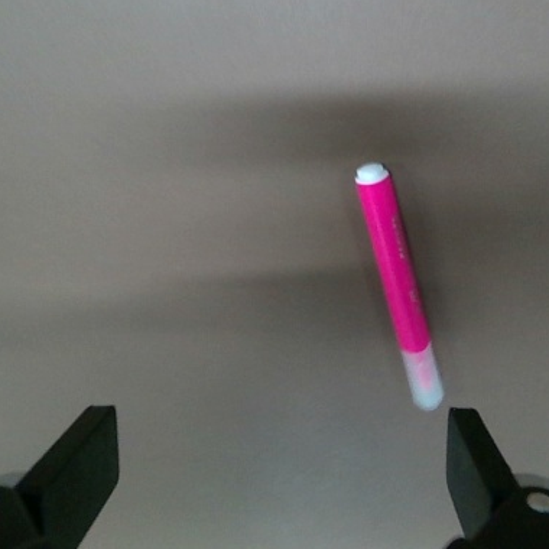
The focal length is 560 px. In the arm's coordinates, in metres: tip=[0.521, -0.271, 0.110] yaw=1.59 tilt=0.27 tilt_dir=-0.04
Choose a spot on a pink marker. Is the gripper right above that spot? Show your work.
Pink marker: pixel (374, 181)
Where the gripper would land: (300, 255)
Offset right in the image ≈ 0.035 m
Offset up in the image ≈ 0.039 m
Image right, in the arm's axes = (cos(yaw), sin(yaw)) = (cos(1.59), sin(1.59)) = (-0.019, 1.000)
Image up, in the arm's axes = (-sin(yaw), cos(yaw)) = (-1.000, -0.019)
Move = offset right * image right + offset up * image up = 0.035 * (-0.019, 1.000) + 0.039 * (-1.000, -0.019) = (-0.040, 0.034) m
Target = tip + move = (0.521, -0.271) + (-0.040, 0.034) = (0.481, -0.237) m
Length of the move = sqrt((-0.040)^2 + 0.034^2) = 0.052 m
Lined up (within 0.02 m)? 0.052 >= 0.02, so no
